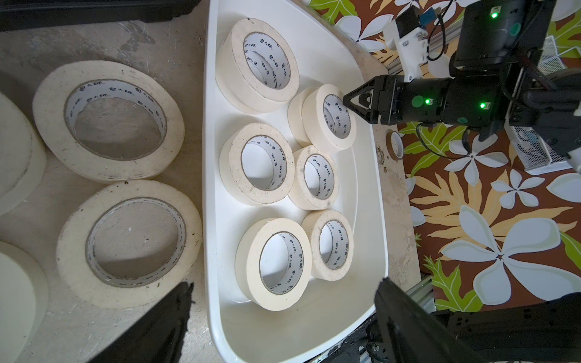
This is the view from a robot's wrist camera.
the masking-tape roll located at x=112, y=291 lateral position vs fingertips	15.8 centimetres left
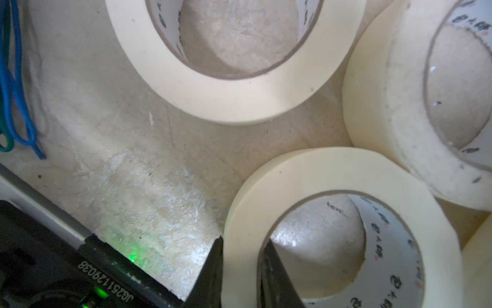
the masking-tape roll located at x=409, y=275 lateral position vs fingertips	8.3 centimetres right
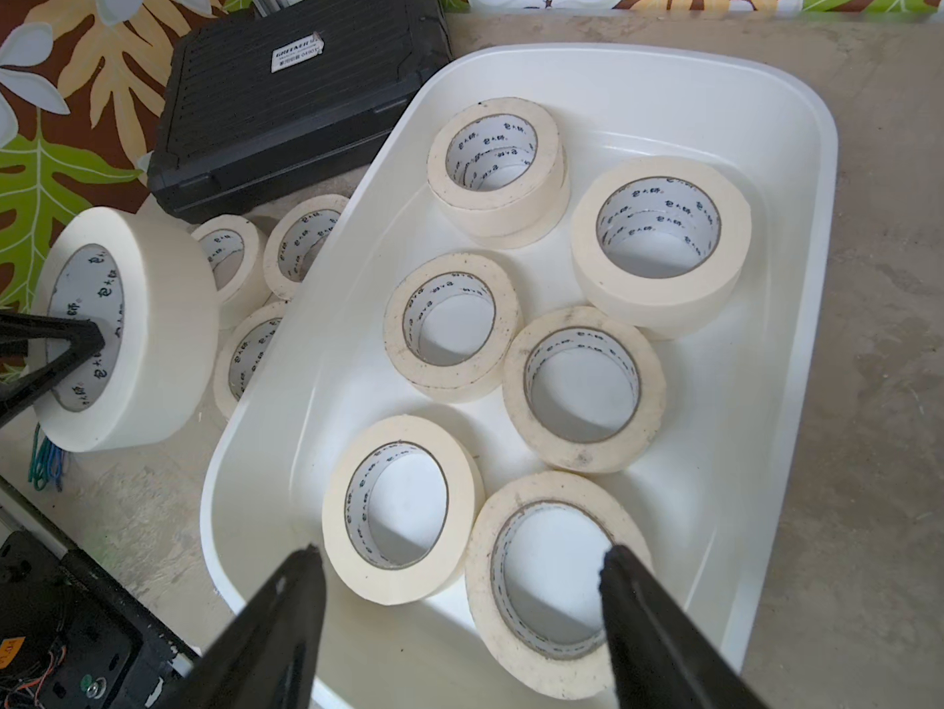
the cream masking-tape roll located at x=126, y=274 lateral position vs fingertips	16.0 centimetres left
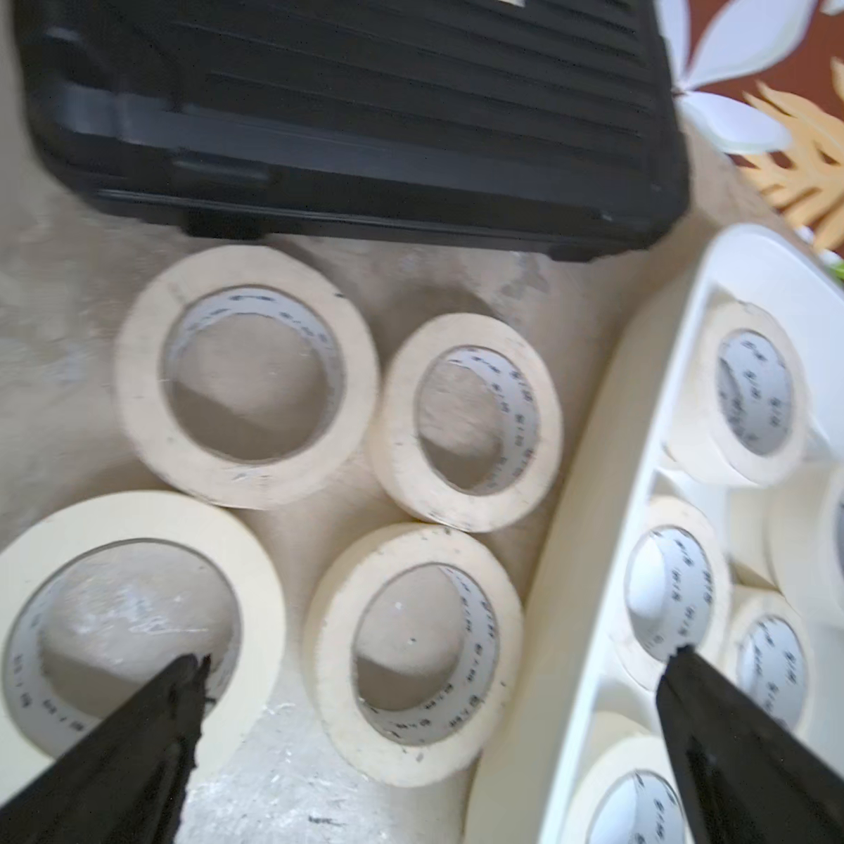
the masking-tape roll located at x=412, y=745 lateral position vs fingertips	1.4 centimetres left
